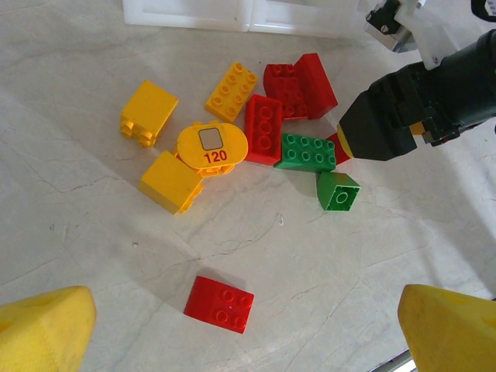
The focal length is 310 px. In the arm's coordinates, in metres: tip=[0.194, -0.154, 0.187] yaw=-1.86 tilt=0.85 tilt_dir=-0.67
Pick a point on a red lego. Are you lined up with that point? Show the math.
Red lego: at (218, 304)
Spot straight below the gripper: (160, 293)
Offset right in the image ≈ 0.043 m
Offset up in the image ≈ -0.008 m
Image right, in the arm's axes = (cos(yaw), sin(yaw)) = (cos(-1.86), sin(-1.86)) = (-0.285, -0.958)
Image up, in the arm's axes = (-sin(yaw), cos(yaw)) = (0.958, -0.285)
Move = offset right × image right + offset up × image up = 0.043 × (-0.285, -0.958) + (-0.008) × (0.958, -0.285) = (-0.020, -0.039) m
Goal = tip + move = (0.194, -0.154) + (-0.020, -0.039) = (0.174, -0.193) m
Distance to move = √((-0.020)² + (-0.039)²) = 0.044 m
Lined up (within 0.02 m)? 0.044 ≥ 0.02, so no
